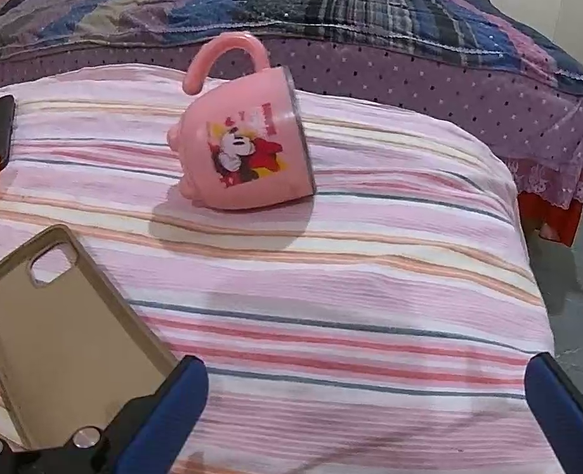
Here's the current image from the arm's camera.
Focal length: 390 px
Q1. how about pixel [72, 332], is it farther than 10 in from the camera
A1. no

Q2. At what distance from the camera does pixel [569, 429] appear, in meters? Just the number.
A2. 0.067

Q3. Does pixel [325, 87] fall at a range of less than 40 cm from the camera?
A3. no

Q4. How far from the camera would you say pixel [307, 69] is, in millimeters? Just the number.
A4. 715

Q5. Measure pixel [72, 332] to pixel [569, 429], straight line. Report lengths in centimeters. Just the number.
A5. 19.5

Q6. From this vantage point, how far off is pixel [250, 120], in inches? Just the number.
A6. 7.4

